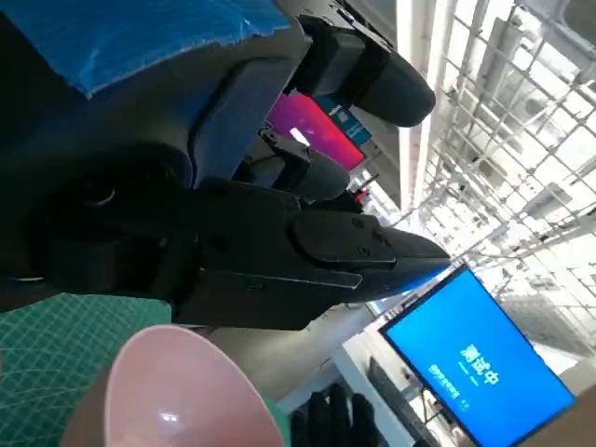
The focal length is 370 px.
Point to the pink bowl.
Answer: x=178, y=397
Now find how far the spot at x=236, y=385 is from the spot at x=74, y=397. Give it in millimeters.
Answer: The spot at x=236, y=385 lies at a distance from the spot at x=74, y=397 of about 140 millimetres.
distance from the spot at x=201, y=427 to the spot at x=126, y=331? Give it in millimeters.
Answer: Straight-line distance, the spot at x=201, y=427 to the spot at x=126, y=331: 141 millimetres.
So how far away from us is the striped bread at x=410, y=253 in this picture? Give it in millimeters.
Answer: I can't see the striped bread here.
